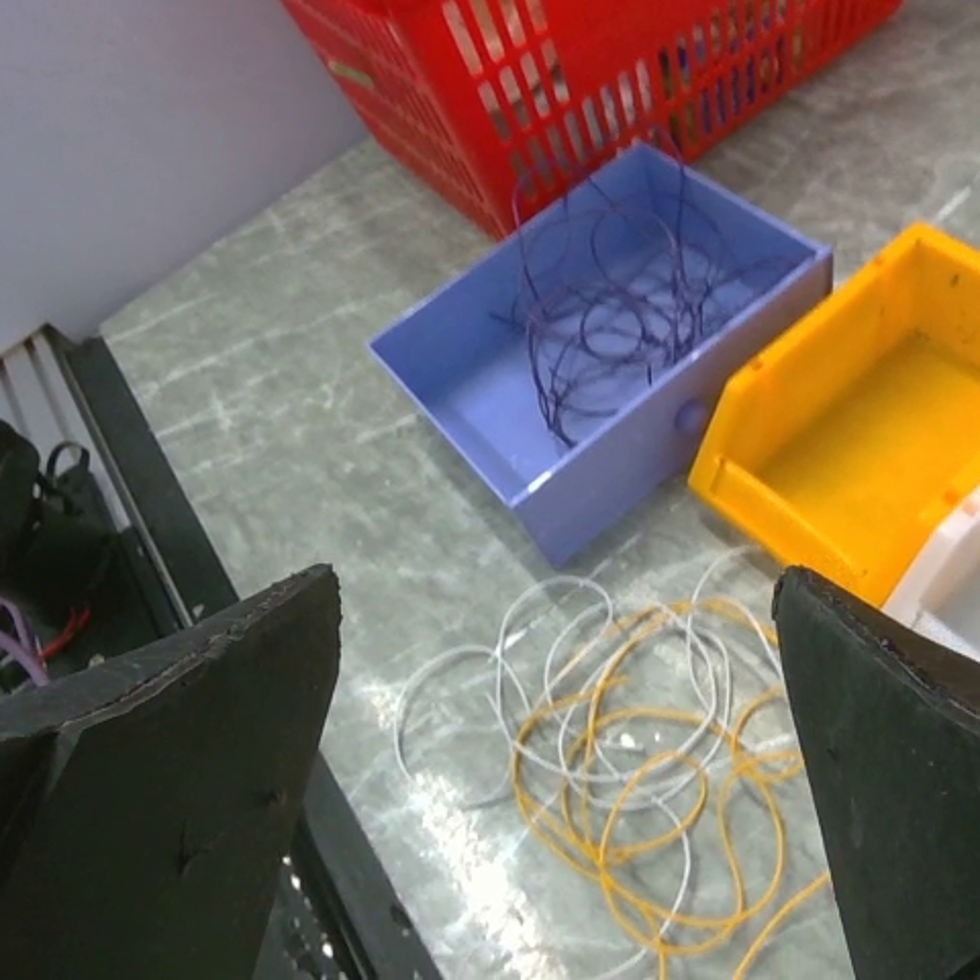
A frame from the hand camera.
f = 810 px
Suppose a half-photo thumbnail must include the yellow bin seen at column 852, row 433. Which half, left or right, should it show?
Right.
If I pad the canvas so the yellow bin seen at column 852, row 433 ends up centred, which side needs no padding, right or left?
Left.
